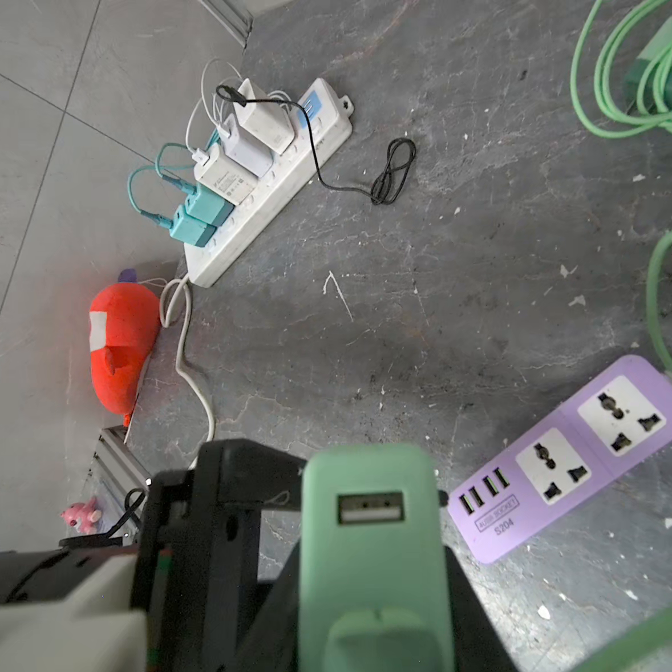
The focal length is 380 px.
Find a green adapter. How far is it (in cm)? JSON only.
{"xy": [373, 562], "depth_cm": 6.6}
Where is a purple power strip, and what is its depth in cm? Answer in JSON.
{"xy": [627, 412], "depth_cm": 22.7}
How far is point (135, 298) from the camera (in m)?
0.592
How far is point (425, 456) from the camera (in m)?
0.075
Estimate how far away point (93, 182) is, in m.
0.595
